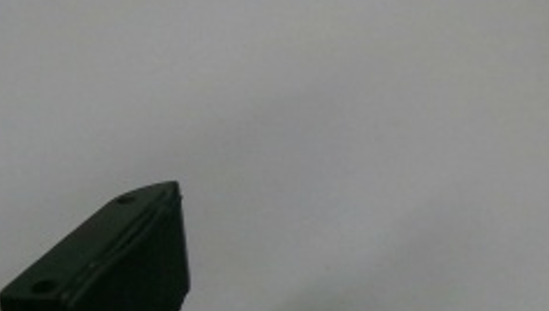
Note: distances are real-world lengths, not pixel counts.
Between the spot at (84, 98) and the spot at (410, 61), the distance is thirteen centimetres.
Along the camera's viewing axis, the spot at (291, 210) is sixteen centimetres out.
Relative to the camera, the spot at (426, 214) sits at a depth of sixteen centimetres.
